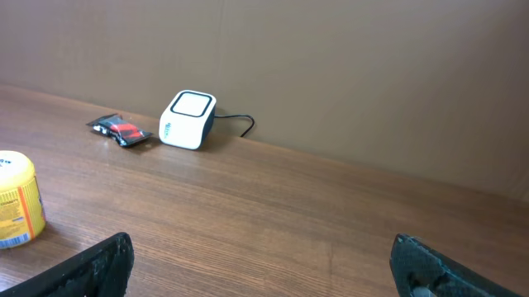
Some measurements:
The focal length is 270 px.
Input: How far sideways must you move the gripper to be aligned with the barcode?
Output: Left: 25.7 cm
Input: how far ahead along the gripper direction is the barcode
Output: 13.9 cm
